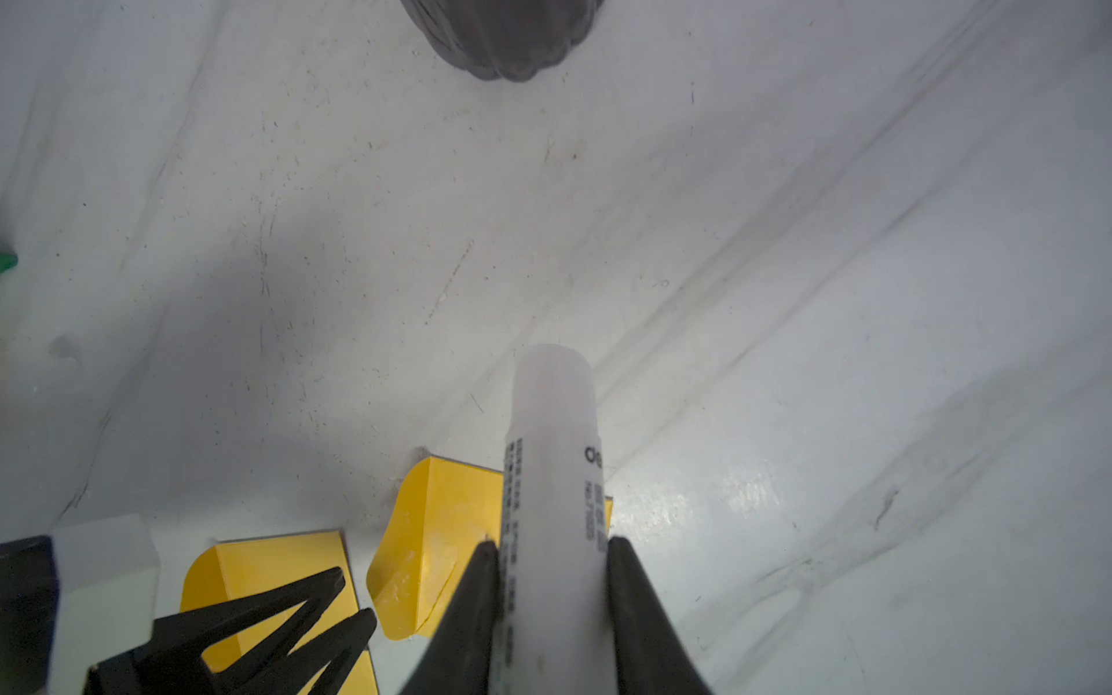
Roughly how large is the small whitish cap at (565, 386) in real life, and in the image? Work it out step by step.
Physical size ≈ 2.2 cm
Edge pixels: (513, 387), (594, 386)
Size in pixels = √((594 - 513)² + (387 - 386)²) = 81 px
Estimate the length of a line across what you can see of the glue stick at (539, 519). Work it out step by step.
Physical size ≈ 2.3 cm
Edge pixels: (501, 519), (605, 519)
Size in pixels = 605 - 501 = 104 px
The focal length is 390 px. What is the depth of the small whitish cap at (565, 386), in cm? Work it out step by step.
Depth = focal length × physical size / size in pixels = 390 × 2.2 / 81 = 10.6 cm
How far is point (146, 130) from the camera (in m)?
0.268
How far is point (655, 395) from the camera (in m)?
0.206
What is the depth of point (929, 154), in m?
0.171
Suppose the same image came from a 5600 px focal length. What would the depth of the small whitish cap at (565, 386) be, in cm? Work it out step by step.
Depth = focal length × physical size / size in pixels = 5600 × 2.2 / 81 = 152.1 cm
